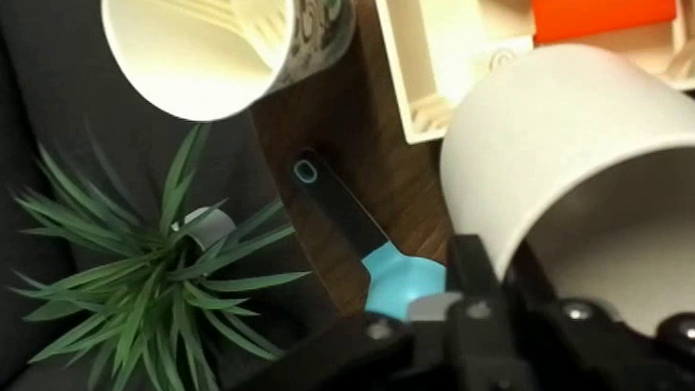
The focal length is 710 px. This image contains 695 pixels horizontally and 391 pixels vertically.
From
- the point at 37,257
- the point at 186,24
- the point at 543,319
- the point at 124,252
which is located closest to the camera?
the point at 543,319

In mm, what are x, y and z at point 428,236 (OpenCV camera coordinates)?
(45, 23, 395)

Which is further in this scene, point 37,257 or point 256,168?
point 37,257

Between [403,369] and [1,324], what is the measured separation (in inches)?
47.43

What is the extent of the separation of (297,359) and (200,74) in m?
0.23

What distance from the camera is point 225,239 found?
3.115 ft

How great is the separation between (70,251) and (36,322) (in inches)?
6.39

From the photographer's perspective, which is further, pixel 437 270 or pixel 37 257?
pixel 37 257

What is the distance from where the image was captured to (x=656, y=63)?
0.33 meters

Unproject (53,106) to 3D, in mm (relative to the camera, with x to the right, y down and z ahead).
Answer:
(-509, -155, 1231)

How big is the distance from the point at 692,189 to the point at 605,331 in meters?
0.11

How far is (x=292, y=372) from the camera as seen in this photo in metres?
0.11

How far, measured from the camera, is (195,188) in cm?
116.6

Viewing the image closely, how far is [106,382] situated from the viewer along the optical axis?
1.11 metres

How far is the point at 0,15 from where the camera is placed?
48.73 inches

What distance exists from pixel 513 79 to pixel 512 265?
2.80 inches

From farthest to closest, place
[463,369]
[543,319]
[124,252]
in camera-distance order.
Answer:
[124,252], [543,319], [463,369]

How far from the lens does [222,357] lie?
41.16 inches

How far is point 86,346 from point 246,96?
797mm

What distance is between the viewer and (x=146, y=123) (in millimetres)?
1173

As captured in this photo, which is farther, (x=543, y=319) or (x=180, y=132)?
(x=180, y=132)

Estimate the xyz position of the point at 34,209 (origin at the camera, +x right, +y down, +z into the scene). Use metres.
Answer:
(-0.454, 0.021, 1.029)

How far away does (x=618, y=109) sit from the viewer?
0.16 meters
